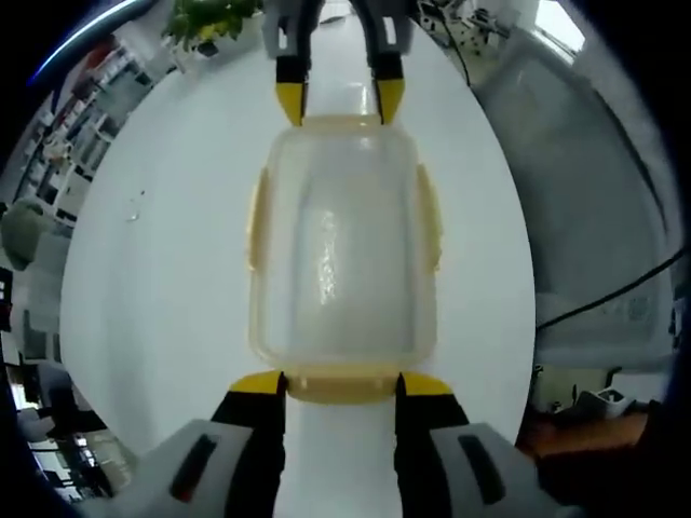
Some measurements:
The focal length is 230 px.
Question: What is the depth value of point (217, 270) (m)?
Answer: Approximately 0.225 m.

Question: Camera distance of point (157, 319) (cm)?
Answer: Approximately 22.2 cm.

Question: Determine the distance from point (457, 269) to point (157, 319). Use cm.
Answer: Approximately 36.0 cm.

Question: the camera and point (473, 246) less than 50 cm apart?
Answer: yes

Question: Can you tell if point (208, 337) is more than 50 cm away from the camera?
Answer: no

